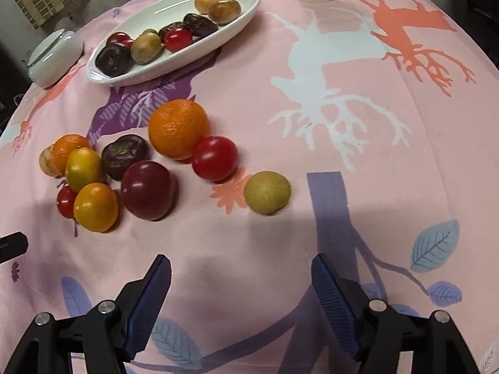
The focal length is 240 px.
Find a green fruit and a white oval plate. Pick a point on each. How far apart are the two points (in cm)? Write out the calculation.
Green fruit: at (266, 190), depth ≈ 13.5 cm
White oval plate: at (168, 11), depth ≈ 30.2 cm
Difference across the image ≈ 33.7 cm
Depth difference = 30.2 - 13.5 = 16.7 cm
Total distance = sqrt(difference across the image^2 + depth difference^2) = sqrt(33.7^2 + 16.7^2) = 37.6 cm
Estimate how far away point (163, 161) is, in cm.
18.7
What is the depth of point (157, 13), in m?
0.30
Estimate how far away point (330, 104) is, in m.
0.17
